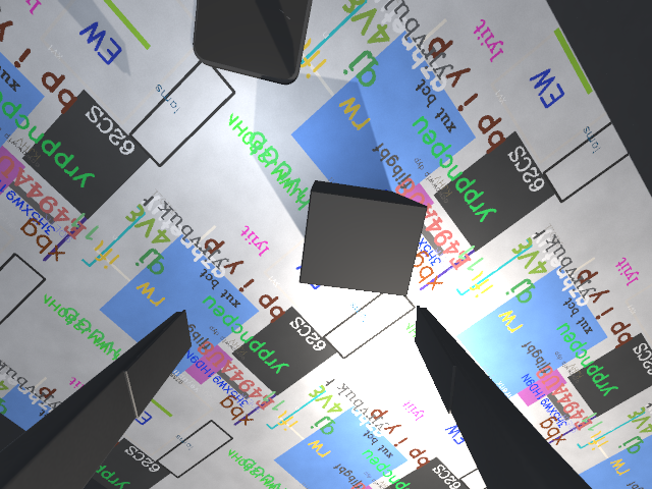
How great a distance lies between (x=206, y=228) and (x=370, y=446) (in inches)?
10.69

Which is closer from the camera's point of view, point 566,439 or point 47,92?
point 47,92

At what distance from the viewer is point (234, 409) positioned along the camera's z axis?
0.293 meters

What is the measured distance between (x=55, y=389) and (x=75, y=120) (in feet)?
0.822

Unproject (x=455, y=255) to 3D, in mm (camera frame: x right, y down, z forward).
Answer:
(110, 9, 252)

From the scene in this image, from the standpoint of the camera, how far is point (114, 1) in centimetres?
20.2

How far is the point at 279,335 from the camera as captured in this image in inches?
10.70

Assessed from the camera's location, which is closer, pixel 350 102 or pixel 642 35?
pixel 350 102

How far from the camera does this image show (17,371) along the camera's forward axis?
28.0 centimetres

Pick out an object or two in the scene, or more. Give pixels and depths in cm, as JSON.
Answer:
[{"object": "box", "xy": [361, 238], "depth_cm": 16.0}]

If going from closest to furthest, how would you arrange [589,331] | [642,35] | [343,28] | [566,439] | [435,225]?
[343,28]
[435,225]
[589,331]
[566,439]
[642,35]

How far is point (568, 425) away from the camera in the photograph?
30.2cm

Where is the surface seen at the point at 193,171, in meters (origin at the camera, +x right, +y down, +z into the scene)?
(-0.104, -0.057, 0.232)

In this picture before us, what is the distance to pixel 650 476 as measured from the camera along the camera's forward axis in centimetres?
32.1

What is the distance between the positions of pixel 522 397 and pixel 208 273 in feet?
1.054

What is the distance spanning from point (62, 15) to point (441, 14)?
260 millimetres

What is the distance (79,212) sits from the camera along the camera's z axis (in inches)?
9.46

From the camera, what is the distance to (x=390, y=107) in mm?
221
